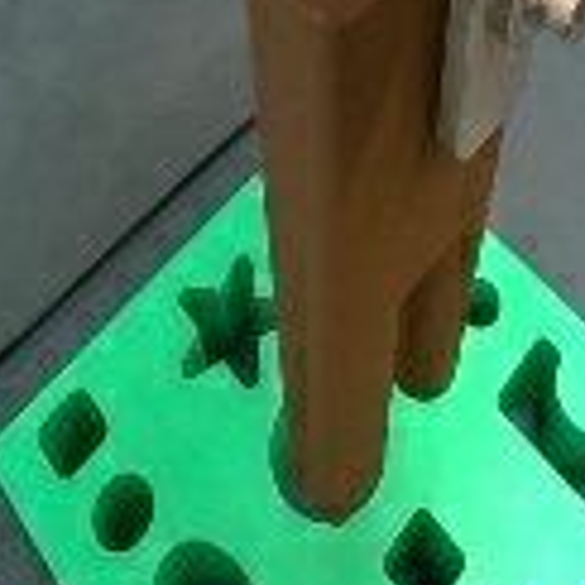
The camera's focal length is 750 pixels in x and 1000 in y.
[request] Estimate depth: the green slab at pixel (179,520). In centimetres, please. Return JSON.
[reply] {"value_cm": 34.3}
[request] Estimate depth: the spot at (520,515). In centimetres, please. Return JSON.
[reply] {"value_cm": 32.7}
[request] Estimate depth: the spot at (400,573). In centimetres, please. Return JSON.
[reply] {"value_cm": 36.8}
